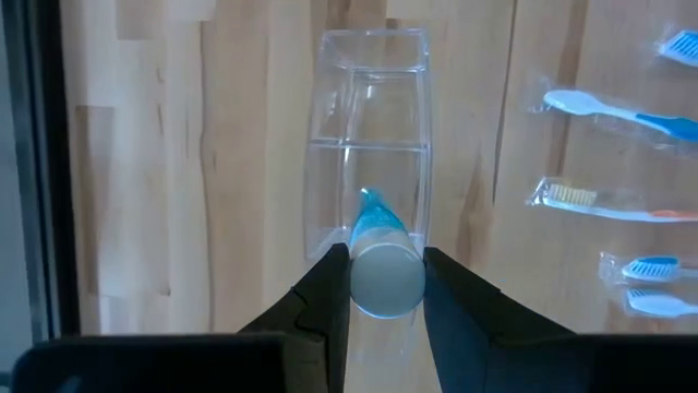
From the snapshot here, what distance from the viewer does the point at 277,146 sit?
276 mm

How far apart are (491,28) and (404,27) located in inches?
2.33

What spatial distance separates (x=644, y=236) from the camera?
9.44 inches

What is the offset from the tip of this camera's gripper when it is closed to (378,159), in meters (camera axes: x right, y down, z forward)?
(0.010, -0.049, 0.154)

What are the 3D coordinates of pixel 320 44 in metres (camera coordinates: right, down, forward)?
(-0.024, -0.114, 0.259)

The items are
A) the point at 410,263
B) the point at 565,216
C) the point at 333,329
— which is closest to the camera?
the point at 333,329

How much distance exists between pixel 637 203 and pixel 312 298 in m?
0.261

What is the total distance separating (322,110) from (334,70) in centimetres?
3.0

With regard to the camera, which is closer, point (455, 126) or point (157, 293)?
point (455, 126)

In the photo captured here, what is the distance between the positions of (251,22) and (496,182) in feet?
0.713

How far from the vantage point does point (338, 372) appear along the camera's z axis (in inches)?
3.16

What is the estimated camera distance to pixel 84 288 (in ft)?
1.071

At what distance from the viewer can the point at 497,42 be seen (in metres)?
0.239

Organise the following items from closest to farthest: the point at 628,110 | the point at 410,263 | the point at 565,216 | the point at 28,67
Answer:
the point at 410,263
the point at 628,110
the point at 565,216
the point at 28,67

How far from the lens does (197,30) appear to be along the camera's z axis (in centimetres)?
27.3

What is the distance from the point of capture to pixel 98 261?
1.049 ft

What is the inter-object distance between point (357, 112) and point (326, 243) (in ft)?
0.340

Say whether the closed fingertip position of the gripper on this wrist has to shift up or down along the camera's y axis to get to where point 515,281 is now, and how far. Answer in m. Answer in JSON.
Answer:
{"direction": "down", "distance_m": 0.041}

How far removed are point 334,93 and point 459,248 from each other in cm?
14.8

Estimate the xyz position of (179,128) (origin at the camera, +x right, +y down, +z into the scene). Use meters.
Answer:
(-0.141, -0.058, 0.287)

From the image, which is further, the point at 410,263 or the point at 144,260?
the point at 144,260

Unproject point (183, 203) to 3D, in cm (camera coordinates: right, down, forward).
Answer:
(-14.2, 0.3, 29.6)

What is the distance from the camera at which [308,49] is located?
26.1 centimetres

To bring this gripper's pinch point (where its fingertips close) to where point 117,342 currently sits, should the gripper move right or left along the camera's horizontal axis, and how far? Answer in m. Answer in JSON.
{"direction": "left", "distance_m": 0.034}

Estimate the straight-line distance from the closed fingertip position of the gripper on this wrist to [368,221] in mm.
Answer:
27

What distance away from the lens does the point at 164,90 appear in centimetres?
28.4
